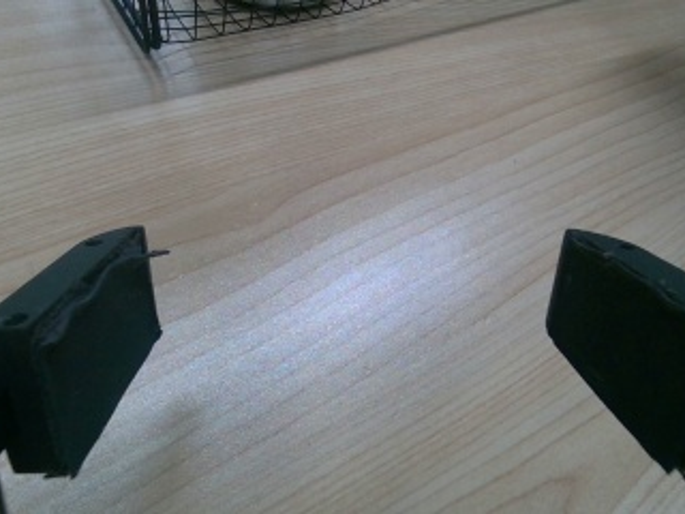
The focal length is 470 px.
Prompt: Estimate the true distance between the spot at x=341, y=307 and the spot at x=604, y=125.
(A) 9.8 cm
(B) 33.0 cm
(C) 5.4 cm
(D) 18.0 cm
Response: D

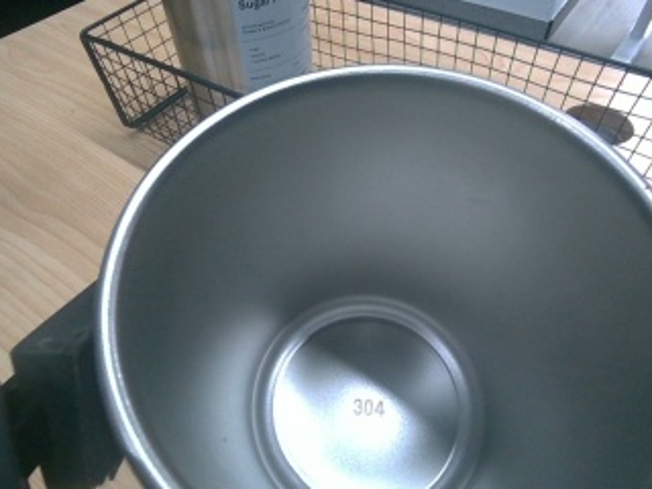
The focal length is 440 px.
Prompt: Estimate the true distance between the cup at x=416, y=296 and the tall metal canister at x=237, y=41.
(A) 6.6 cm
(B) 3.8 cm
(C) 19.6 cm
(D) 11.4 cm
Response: C

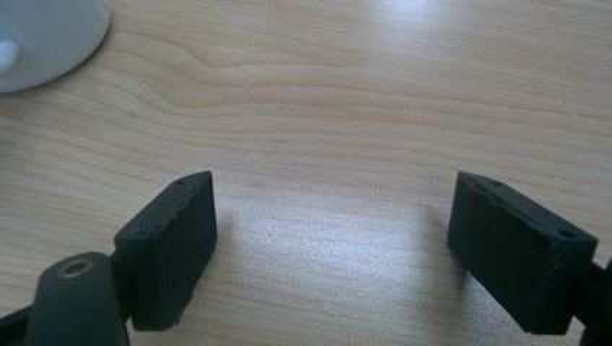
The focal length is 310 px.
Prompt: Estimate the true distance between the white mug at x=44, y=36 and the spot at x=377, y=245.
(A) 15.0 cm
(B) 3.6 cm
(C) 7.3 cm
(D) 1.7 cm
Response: A

